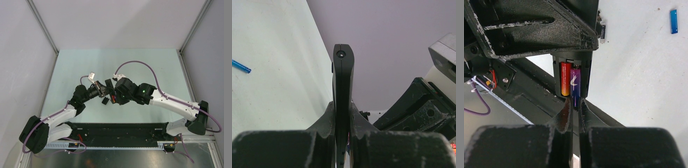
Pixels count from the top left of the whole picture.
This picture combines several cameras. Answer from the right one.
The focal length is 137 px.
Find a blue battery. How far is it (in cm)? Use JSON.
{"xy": [673, 21], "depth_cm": 26.1}
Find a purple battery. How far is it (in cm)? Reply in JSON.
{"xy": [575, 85], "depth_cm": 13.6}
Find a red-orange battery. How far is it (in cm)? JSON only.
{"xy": [565, 78], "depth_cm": 13.8}
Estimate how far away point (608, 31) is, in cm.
30.1
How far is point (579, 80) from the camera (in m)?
0.135
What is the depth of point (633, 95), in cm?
32.1
